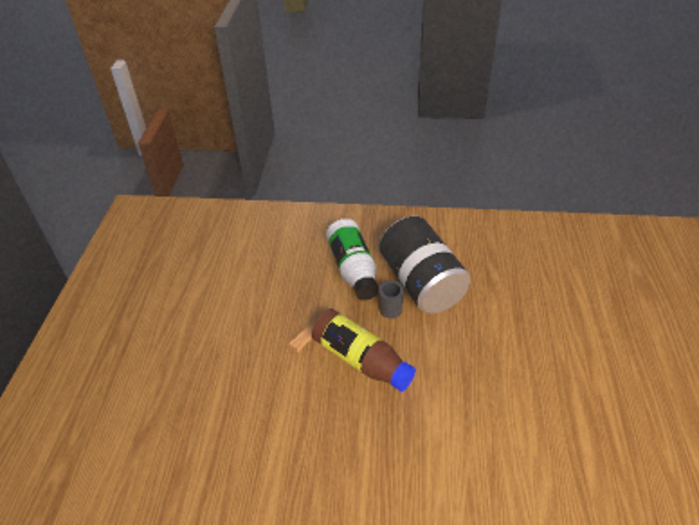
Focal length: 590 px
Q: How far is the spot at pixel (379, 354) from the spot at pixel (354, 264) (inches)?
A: approx. 5.3in
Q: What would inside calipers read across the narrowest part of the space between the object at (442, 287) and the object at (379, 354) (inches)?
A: approx. 2.6in
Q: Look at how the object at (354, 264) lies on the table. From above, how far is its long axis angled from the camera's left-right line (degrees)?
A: approx. 73 deg
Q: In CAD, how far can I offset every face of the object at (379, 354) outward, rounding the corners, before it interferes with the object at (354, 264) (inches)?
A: approx. 1.4in
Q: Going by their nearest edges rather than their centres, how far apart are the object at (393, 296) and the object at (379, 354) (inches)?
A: approx. 1.8in
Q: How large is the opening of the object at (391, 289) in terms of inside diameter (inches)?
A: approx. 0.9in
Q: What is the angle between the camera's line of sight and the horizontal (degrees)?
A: approx. 47 deg
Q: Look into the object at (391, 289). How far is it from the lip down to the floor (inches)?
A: approx. 1.4in
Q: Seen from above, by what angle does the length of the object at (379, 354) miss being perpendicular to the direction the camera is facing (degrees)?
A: approx. 39 deg
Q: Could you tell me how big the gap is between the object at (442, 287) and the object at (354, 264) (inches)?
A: approx. 0.5in
